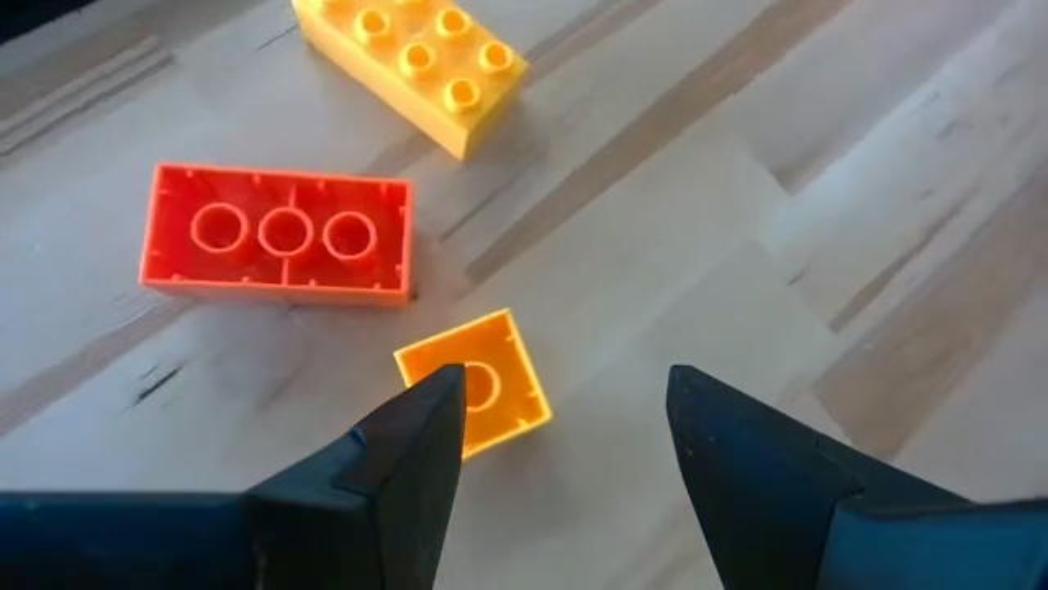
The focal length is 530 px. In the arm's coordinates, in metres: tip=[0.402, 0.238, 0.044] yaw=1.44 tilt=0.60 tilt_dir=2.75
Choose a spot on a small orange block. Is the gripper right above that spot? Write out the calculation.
Small orange block: at (508, 407)
Spot straight below the gripper: (545, 399)
Error right in the image ≈ -0.009 m
Error up in the image ≈ -0.001 m
Image right, in the arm's axes = (cos(yaw), sin(yaw)) = (cos(1.44), sin(1.44)) = (0.130, 0.991)
Image up, in the arm's axes = (-sin(yaw), cos(yaw)) = (-0.991, 0.130)
Move = error right × image right + error up × image up = -0.009 × (0.130, 0.991) + (-0.001) × (-0.991, 0.130) = (0.000, -0.009) m
Target = tip + move = (0.402, 0.238) + (0.000, -0.009) = (0.402, 0.229) m
Distance to move = √(0.000² + (-0.009)²) = 0.009 m
Lined up (within 0.02 m)? 0.009 < 0.02, so yes
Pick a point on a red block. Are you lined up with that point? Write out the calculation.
Red block: at (289, 236)
Spot straight below the gripper: (545, 399)
Error right in the image ≈ -0.069 m
Error up in the image ≈ 0.043 m
Image right, in the arm's axes = (cos(yaw), sin(yaw)) = (cos(1.44), sin(1.44)) = (0.130, 0.991)
Image up, in the arm's axes = (-sin(yaw), cos(yaw)) = (-0.991, 0.130)
Move = error right × image right + error up × image up = -0.069 × (0.130, 0.991) + 0.043 × (-0.991, 0.130) = (-0.052, -0.063) m
Target = tip + move = (0.402, 0.238) + (-0.052, -0.063) = (0.350, 0.175) m
Distance to move = √((-0.052)² + (-0.063)²) = 0.082 m
Lined up (within 0.02 m)? 0.082 ≥ 0.02, so no
